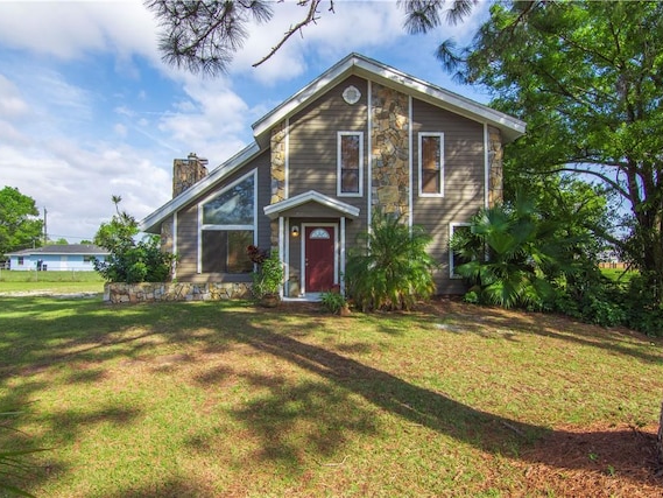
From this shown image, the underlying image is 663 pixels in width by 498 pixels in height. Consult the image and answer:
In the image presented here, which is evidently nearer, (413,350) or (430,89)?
(413,350)

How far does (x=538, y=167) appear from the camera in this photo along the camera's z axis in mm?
12383

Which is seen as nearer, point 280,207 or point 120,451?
point 120,451

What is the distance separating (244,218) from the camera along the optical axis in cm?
1187

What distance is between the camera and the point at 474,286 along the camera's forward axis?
1050 centimetres

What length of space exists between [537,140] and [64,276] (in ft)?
99.6

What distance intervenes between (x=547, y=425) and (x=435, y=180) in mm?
8900

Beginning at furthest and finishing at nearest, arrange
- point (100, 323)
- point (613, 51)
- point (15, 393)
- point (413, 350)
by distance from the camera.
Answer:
point (613, 51)
point (100, 323)
point (413, 350)
point (15, 393)

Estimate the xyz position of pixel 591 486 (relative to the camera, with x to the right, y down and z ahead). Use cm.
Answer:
(166, 152, 253)

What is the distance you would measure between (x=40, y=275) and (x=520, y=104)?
31.9 meters

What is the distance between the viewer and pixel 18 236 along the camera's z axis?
5081 centimetres

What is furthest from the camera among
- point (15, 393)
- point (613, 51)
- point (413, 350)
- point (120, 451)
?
point (613, 51)

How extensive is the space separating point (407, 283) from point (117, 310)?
674 centimetres

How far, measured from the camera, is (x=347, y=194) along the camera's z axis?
11414 millimetres

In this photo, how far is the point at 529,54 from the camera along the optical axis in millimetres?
8480

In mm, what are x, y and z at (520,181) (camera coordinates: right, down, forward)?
(6526, -2340, 13642)

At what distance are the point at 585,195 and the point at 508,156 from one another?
3000 millimetres

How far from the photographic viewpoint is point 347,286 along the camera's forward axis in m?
9.57

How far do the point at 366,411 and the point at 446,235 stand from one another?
8.61m

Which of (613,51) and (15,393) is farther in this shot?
(613,51)

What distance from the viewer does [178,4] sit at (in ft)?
16.7

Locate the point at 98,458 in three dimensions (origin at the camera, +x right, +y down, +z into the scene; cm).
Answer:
(-183, 165, 301)

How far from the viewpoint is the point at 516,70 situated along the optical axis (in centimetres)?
884
